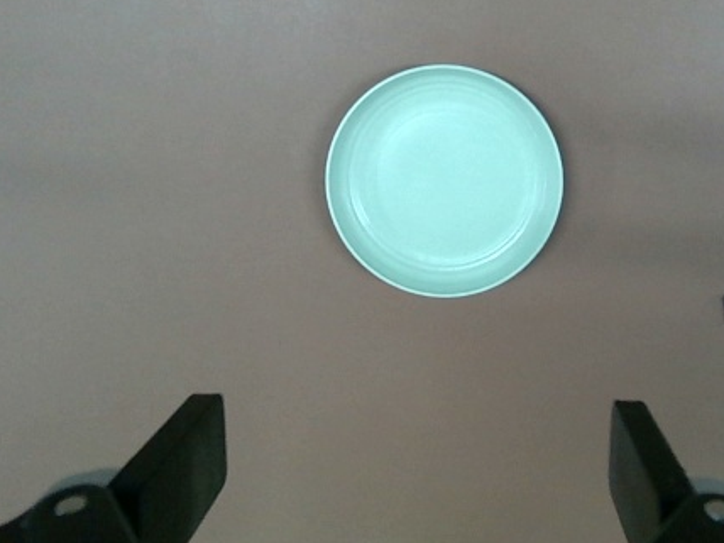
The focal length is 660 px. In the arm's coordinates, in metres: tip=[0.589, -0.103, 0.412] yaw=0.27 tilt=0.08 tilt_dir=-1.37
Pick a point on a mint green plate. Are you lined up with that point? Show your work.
Mint green plate: at (445, 173)
Where the gripper would land: (451, 176)
Offset right in the image ≈ -0.006 m
Offset up in the image ≈ 0.003 m
Image right, in the arm's axes = (cos(yaw), sin(yaw)) = (cos(0.27), sin(0.27)) = (0.964, 0.267)
Image up, in the arm's axes = (-sin(yaw), cos(yaw)) = (-0.267, 0.964)
Move = offset right · image right + offset up · image up = -0.006 · (0.964, 0.267) + 0.003 · (-0.267, 0.964) = (-0.007, 0.001) m
New position = tip + move = (0.589, -0.103) + (-0.007, 0.001) = (0.582, -0.102) m
Distance to move = √((-0.007)² + 0.001²) = 0.007 m
Lined up (within 0.02 m)? 0.007 < 0.02, so yes
